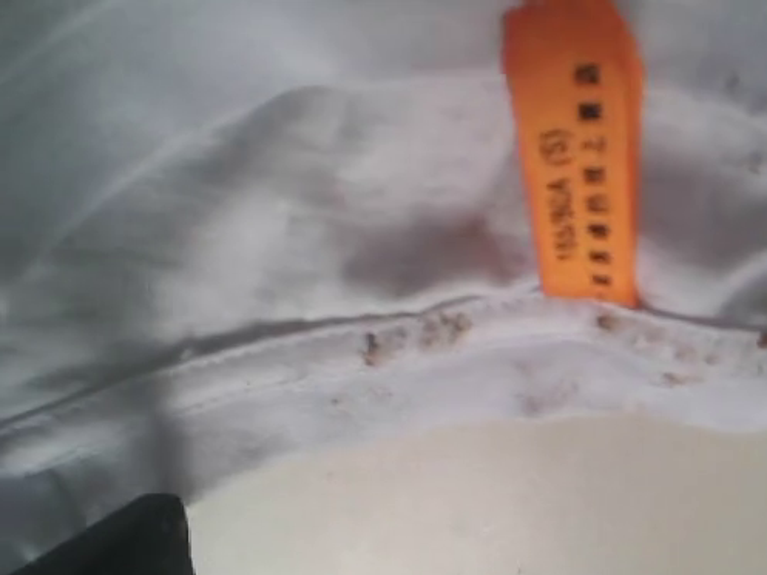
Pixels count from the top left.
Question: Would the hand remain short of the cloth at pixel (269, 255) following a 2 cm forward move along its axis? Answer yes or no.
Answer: no

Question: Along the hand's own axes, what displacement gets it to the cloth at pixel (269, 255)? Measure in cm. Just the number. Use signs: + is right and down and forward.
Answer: -3.2, -4.4, 0.8

